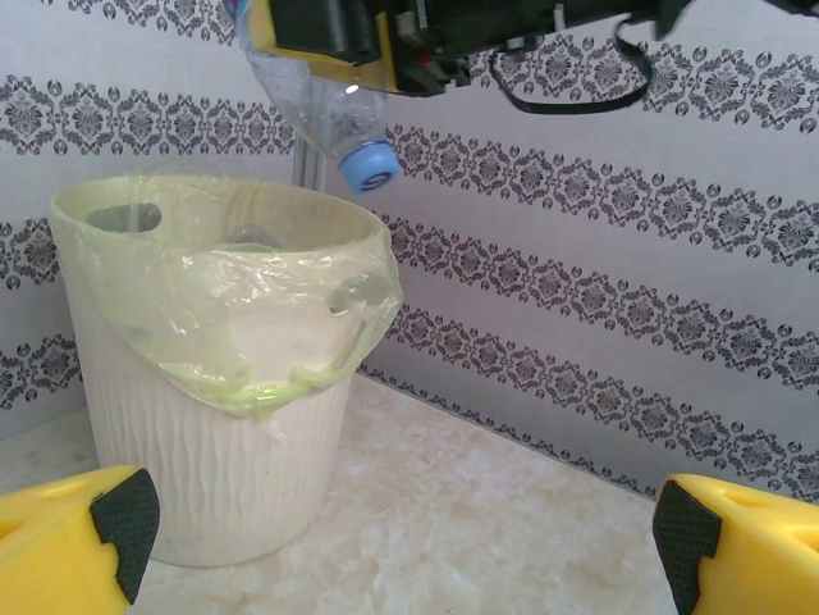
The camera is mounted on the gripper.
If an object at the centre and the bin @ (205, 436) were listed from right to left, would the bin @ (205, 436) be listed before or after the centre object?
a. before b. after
b. after
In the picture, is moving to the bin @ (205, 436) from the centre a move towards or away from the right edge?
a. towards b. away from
b. away from
